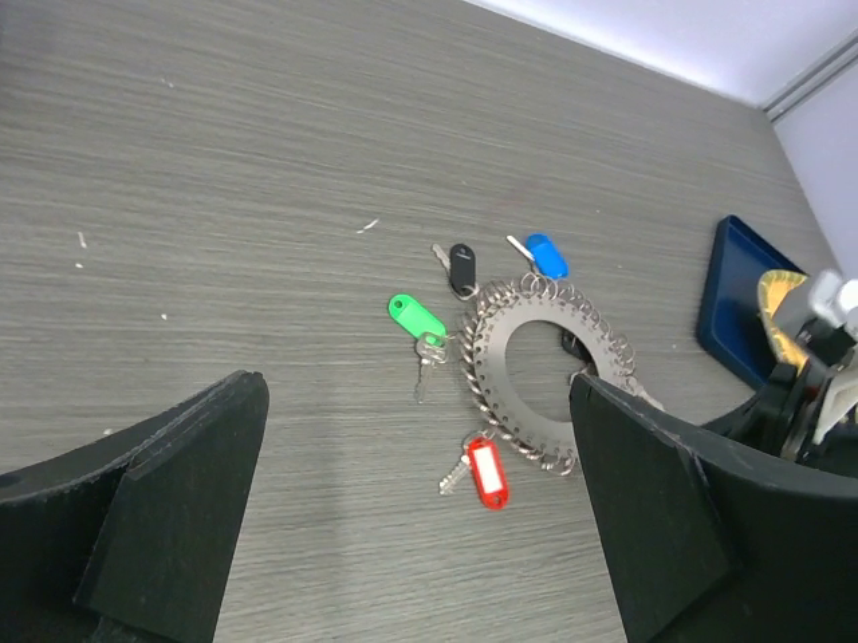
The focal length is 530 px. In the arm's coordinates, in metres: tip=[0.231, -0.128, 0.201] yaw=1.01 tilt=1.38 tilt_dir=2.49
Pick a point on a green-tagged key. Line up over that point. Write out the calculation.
Green-tagged key: at (406, 311)
Spot straight below the gripper: (289, 496)
Offset right in the image ≈ 0.068 m
Offset up in the image ≈ 0.132 m
Image right, in the arm's axes = (cos(yaw), sin(yaw)) = (cos(1.01), sin(1.01)) = (0.532, 0.847)
Image up, in the arm's axes = (-sin(yaw), cos(yaw)) = (-0.847, 0.532)
Move = offset right × image right + offset up × image up = 0.068 × (0.532, 0.847) + 0.132 × (-0.847, 0.532) = (-0.076, 0.128) m
Goal = tip + move = (0.231, -0.128) + (-0.076, 0.128) = (0.155, 0.000) m
Length of the move = √((-0.076)² + 0.128²) = 0.149 m
Lined up to begin with (within 0.02 m)? 0.149 ≥ 0.02, so no
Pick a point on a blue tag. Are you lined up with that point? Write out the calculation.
Blue tag: at (550, 260)
Spot straight below the gripper: (289, 496)
Offset right in the image ≈ 0.199 m
Offset up in the image ≈ 0.209 m
Image right, in the arm's axes = (cos(yaw), sin(yaw)) = (cos(1.01), sin(1.01)) = (0.532, 0.847)
Image up, in the arm's axes = (-sin(yaw), cos(yaw)) = (-0.847, 0.532)
Move = offset right × image right + offset up × image up = 0.199 × (0.532, 0.847) + 0.209 × (-0.847, 0.532) = (-0.071, 0.280) m
Goal = tip + move = (0.231, -0.128) + (-0.071, 0.280) = (0.160, 0.152) m
Length of the move = √((-0.071)² + 0.280²) = 0.289 m
Lined up (within 0.02 m)? 0.289 ≥ 0.02, so no
